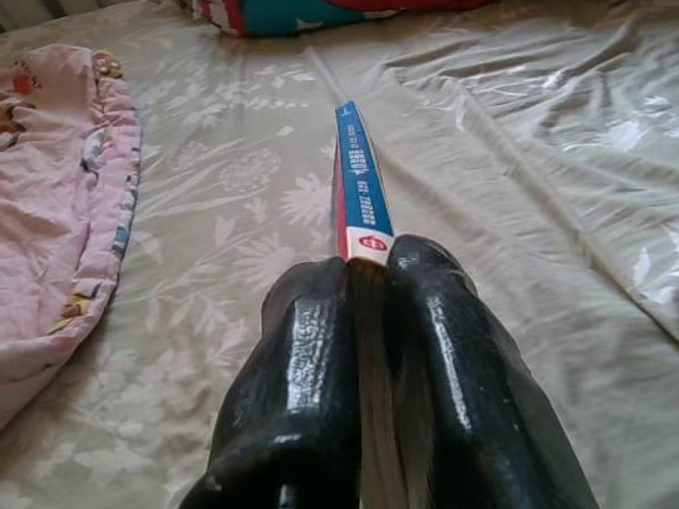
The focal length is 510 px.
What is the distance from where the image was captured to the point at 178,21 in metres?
1.05

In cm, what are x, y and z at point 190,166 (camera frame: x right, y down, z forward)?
(-20.8, -12.2, 69.4)

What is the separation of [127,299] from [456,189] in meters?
0.38

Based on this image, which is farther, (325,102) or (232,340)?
(325,102)

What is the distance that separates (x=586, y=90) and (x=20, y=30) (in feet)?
4.00

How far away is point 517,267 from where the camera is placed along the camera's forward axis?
0.47 metres

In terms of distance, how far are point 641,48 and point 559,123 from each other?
21.8 cm

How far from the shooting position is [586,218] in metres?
0.50

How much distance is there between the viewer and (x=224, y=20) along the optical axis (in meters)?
0.92

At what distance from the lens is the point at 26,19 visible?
3.915ft

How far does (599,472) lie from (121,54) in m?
1.04

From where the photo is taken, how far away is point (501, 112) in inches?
25.80

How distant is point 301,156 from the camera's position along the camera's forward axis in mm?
666

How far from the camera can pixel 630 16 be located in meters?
0.75

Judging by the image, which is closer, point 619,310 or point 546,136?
point 619,310

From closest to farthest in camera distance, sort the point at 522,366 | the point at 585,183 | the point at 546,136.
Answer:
the point at 522,366 < the point at 585,183 < the point at 546,136

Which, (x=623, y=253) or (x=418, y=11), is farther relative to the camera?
(x=418, y=11)

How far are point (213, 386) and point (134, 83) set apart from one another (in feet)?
2.19

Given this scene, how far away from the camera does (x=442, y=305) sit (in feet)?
0.23

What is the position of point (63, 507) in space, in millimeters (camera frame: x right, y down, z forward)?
(-216, 198, 387)

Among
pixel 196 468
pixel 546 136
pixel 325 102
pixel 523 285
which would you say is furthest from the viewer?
pixel 325 102

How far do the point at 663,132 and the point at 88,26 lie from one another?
113.1 centimetres

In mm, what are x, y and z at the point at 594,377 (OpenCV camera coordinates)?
(197, 96, 383)
